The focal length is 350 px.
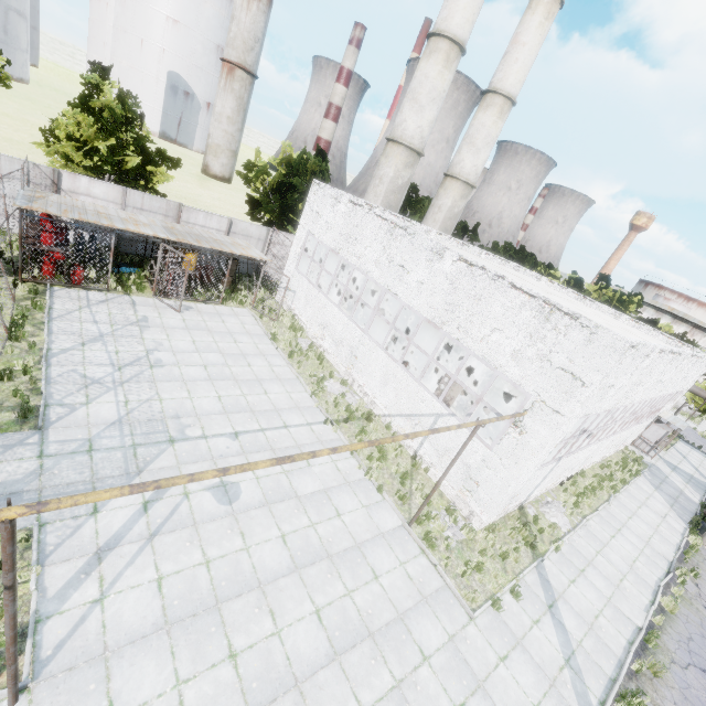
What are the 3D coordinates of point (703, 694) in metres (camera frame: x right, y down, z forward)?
(10.34, 10.08, 10.42)

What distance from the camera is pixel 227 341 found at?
17.1 meters

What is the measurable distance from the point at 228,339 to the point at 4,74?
66.5 feet

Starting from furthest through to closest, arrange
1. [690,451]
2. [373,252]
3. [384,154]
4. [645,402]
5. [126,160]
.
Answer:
[690,451]
[384,154]
[126,160]
[645,402]
[373,252]

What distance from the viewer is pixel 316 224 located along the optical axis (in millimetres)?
20844

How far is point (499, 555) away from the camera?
1193 cm

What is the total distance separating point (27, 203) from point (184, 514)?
14033mm

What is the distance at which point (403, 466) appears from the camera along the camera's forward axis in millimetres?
14133

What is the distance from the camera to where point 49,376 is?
11.1 metres

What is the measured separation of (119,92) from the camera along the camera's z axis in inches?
746

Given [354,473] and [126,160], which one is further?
[126,160]

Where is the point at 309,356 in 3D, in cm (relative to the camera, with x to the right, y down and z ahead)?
(-230, 20, 1866)

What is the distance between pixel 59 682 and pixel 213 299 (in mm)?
17262

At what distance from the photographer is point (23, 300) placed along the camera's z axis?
45.4 ft

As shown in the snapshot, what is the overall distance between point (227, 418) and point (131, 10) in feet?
345

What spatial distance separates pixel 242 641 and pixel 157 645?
62.4 inches

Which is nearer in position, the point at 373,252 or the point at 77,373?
the point at 77,373

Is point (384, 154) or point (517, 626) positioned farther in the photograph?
point (384, 154)

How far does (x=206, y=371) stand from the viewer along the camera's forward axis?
14.5m

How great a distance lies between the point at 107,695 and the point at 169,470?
4.83 meters

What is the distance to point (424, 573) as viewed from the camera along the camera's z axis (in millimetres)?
10297

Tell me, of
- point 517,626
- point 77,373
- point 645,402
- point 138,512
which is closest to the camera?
point 138,512

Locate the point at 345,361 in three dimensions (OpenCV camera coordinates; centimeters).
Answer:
(-37, 43, 1842)
